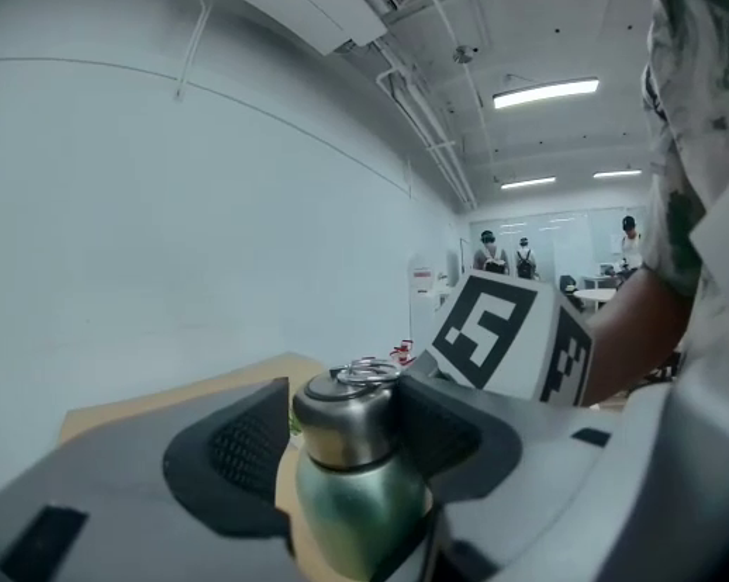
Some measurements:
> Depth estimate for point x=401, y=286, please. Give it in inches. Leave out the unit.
97.0
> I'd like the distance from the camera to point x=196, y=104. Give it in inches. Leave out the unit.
24.3
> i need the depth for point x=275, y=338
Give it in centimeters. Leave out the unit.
108.0
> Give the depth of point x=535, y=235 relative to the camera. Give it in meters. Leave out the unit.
4.670
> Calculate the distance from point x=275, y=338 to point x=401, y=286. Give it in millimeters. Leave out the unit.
1686
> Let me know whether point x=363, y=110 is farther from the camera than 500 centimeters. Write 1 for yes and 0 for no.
0
